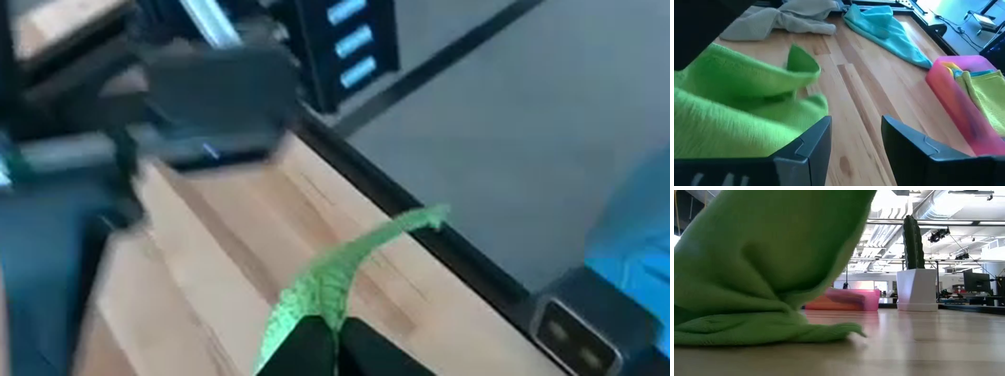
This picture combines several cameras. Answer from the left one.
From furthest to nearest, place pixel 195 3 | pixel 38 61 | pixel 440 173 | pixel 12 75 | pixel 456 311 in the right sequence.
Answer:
pixel 440 173, pixel 38 61, pixel 195 3, pixel 456 311, pixel 12 75

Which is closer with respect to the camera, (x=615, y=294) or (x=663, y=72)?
(x=615, y=294)

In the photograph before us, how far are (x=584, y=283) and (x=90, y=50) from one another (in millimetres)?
469

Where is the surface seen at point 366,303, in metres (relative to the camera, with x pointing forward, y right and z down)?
(0.357, 0.018, 0.067)

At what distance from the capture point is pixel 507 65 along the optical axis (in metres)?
1.655

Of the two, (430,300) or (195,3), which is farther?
(195,3)

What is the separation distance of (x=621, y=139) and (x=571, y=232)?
0.287 metres

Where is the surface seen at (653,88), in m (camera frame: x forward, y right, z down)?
(1.522, 0.740, -0.229)

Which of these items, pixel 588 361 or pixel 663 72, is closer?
pixel 588 361

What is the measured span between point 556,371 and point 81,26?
1.638 feet

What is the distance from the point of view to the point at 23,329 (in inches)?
5.12

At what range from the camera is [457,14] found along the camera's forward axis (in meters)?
1.831

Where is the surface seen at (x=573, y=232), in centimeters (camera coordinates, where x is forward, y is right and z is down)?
(130.1, 48.7, 9.5)

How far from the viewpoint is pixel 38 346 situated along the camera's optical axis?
0.430 feet

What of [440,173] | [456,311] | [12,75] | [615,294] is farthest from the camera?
[440,173]

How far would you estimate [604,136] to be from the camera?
1454 mm

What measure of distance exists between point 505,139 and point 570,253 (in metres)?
0.340

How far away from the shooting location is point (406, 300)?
35.4 centimetres

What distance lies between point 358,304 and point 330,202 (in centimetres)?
8.0

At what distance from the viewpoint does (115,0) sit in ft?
2.032

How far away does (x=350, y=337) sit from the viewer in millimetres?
94

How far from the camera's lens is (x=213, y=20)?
19.18 inches

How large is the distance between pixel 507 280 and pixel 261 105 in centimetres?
26.3
